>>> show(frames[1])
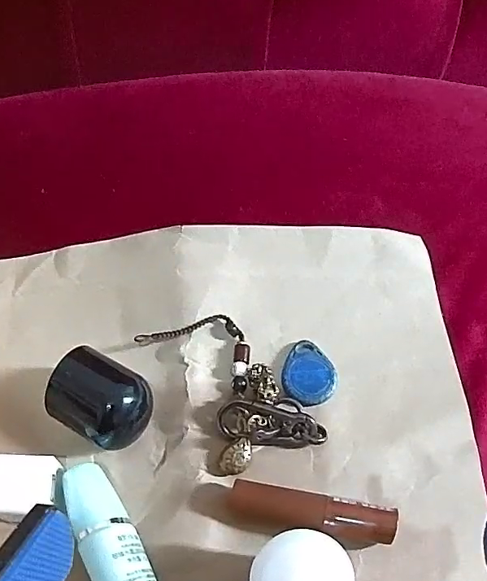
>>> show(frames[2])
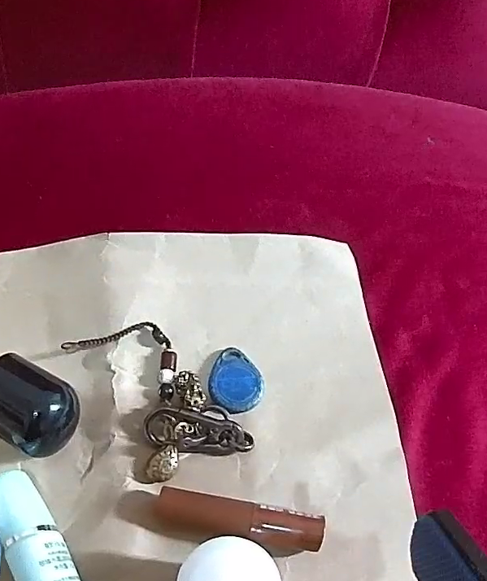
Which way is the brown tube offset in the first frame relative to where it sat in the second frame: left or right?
right
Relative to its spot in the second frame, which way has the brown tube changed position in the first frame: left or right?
right
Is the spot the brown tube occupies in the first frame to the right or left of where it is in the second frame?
right
